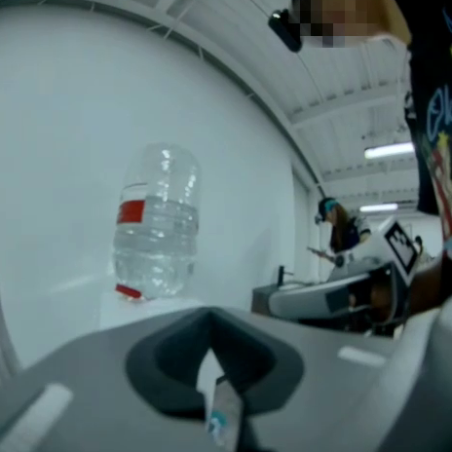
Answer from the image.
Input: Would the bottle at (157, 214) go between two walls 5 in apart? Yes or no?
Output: no
